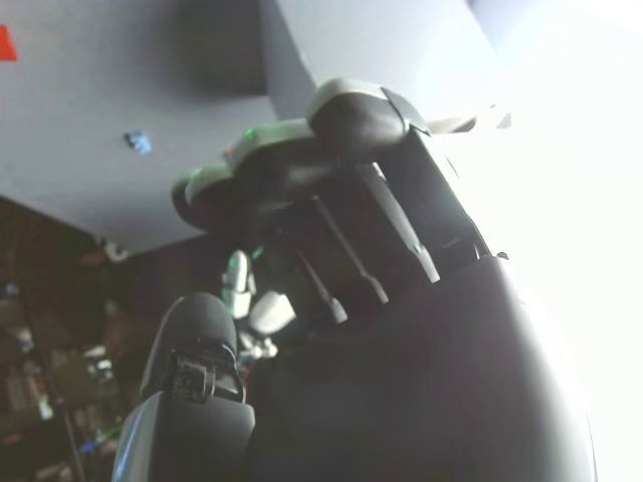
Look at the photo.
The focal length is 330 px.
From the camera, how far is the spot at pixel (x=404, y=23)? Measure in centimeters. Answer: 24.3 cm.
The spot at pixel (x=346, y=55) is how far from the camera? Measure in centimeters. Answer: 22.8 cm.
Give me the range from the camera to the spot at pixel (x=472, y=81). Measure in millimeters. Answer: 242 mm.
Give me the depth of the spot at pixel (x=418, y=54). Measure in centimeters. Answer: 23.9 cm.
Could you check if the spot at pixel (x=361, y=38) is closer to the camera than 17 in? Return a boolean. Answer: True
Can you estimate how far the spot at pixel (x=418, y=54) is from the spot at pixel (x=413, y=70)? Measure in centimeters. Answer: 1.5 cm.
